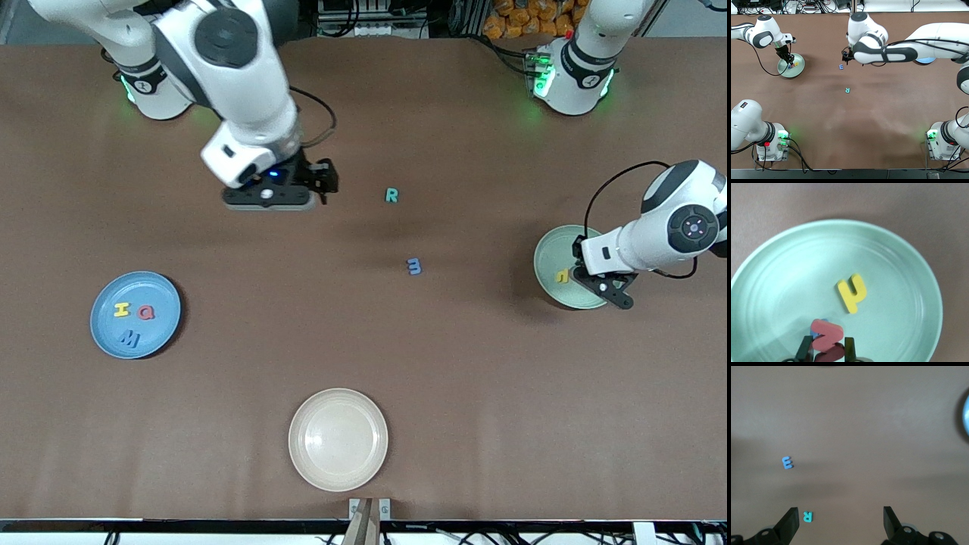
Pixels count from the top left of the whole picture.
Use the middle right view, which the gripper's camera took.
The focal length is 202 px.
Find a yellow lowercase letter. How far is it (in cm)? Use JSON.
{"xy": [852, 295], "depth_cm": 18.9}
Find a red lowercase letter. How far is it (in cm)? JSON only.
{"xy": [827, 338], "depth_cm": 14.7}
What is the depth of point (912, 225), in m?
0.187
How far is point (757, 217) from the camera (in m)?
0.171
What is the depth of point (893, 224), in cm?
18.5
